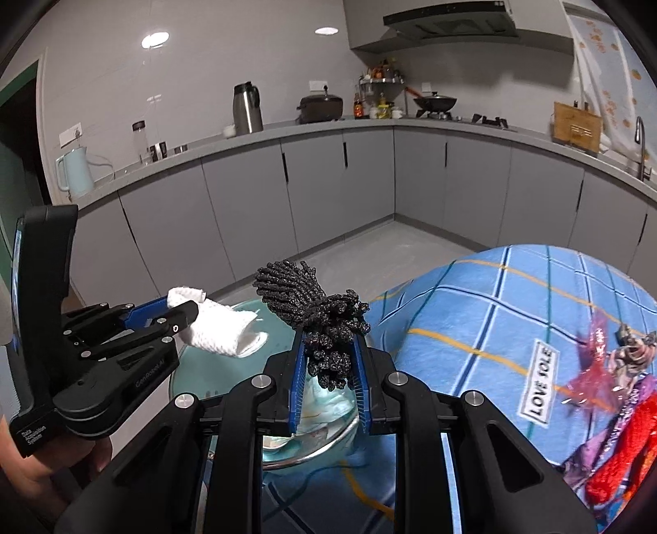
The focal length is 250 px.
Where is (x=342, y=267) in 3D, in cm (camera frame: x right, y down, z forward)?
(9.8, -1.1, 144.1)

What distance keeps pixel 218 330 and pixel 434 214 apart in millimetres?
1649

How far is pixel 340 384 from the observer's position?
116 mm

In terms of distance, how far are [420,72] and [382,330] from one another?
221.6 centimetres

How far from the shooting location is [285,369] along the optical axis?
0.085 metres

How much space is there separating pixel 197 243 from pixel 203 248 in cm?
3.9

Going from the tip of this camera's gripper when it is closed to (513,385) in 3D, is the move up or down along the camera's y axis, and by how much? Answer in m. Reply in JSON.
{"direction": "down", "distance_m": 0.063}

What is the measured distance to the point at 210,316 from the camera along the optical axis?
0.186 meters

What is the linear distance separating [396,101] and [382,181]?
0.999 metres

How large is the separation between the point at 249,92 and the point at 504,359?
1.250m

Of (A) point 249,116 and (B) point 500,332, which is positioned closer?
(B) point 500,332

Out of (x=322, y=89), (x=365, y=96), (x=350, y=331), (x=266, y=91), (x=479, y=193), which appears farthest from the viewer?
(x=365, y=96)

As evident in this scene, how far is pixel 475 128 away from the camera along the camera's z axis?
40.53 inches

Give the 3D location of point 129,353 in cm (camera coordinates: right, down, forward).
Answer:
(-10.5, 4.5, 10.0)

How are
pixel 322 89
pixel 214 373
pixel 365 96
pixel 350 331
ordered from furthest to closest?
1. pixel 365 96
2. pixel 322 89
3. pixel 214 373
4. pixel 350 331

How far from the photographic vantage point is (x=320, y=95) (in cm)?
136.2

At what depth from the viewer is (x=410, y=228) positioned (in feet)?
5.783

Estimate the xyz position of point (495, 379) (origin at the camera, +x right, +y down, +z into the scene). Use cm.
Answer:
(14.6, 9.5, 16.6)

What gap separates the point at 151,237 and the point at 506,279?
46.88 inches

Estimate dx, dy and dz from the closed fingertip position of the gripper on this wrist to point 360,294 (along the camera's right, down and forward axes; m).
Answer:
(0.173, 0.088, 1.110)

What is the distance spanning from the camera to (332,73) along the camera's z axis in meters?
1.605

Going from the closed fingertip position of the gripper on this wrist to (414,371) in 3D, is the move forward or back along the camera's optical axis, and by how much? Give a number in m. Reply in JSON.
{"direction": "forward", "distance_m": 0.066}

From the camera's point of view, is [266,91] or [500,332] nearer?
[500,332]

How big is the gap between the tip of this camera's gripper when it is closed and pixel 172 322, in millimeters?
113

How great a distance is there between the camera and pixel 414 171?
1530mm

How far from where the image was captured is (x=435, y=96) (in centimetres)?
130.0

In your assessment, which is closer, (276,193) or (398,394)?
(398,394)
